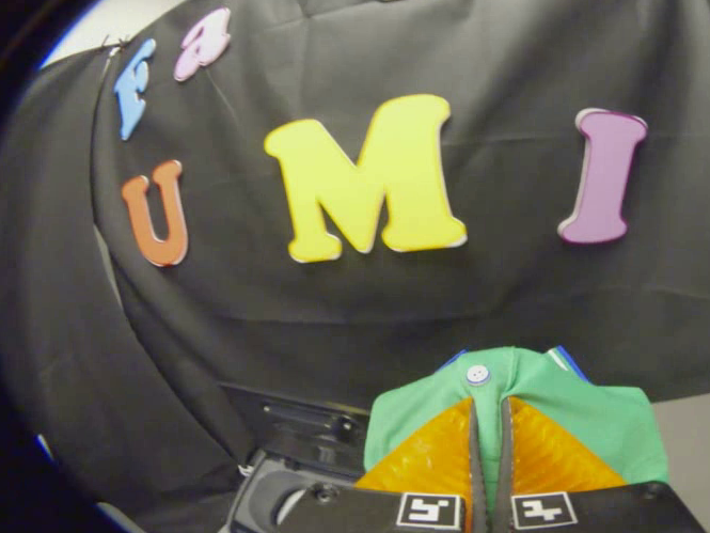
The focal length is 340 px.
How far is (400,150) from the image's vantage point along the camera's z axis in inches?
23.06

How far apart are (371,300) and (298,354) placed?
0.29 meters

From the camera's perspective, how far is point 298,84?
0.61 meters

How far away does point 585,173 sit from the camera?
18.66 inches

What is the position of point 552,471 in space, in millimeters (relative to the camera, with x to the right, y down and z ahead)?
(50, 72, 72)

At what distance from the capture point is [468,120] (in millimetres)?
524

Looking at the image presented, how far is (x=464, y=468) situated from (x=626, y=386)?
771 millimetres

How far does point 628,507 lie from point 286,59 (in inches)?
32.79

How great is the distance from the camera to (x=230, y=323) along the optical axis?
0.92 metres

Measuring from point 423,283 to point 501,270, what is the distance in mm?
156

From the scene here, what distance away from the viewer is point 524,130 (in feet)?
1.63

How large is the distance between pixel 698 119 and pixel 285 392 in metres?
1.27

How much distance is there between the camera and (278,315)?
0.84 metres

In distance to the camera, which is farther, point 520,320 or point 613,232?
point 520,320

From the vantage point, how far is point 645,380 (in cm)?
51.9

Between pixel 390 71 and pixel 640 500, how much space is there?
0.69m

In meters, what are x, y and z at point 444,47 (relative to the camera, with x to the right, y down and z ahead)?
(0.112, -0.456, 0.493)

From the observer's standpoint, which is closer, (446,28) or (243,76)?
(446,28)

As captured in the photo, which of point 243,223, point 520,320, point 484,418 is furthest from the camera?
point 243,223

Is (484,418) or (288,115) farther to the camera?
(288,115)

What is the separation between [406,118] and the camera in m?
0.56

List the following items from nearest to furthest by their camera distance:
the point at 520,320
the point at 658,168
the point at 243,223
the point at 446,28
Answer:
the point at 658,168
the point at 446,28
the point at 520,320
the point at 243,223

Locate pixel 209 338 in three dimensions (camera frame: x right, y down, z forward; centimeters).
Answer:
(-48.3, 24.1, 99.0)
